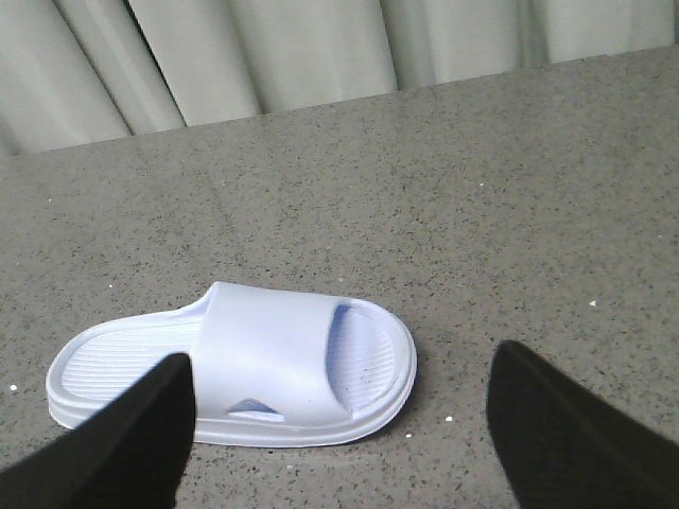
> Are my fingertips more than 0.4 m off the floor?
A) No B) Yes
A
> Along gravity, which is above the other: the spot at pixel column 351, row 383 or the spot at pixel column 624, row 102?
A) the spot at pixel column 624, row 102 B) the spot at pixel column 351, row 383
B
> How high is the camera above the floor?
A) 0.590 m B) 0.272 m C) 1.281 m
B
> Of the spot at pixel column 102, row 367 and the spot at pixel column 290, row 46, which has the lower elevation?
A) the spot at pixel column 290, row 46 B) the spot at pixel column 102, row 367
B
